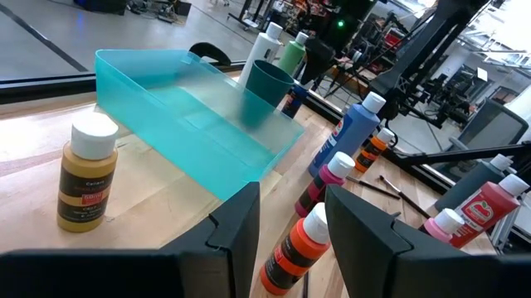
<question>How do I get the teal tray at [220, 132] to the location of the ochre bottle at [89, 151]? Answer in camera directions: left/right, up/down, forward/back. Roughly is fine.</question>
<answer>4 centimeters left / 3 centimeters down / 27 centimeters back.</answer>
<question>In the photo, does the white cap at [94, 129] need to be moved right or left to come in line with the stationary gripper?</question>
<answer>Right.</answer>
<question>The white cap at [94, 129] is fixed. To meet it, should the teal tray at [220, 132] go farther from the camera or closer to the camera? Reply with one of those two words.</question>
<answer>Closer.</answer>
